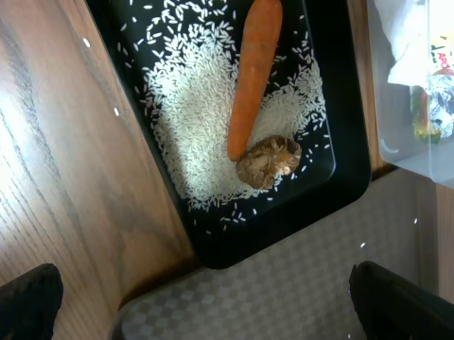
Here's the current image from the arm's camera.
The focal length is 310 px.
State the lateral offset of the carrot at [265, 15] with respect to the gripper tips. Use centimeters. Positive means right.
+4.4
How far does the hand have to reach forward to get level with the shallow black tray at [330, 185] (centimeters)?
21.8
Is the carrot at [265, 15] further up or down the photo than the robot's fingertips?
Up.
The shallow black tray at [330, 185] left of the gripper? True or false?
False.
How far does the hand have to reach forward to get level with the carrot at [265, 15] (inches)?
7.6
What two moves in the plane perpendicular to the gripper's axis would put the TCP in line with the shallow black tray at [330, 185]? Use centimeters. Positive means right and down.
(+13.2, +8.6)
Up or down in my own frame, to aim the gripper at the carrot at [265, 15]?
up
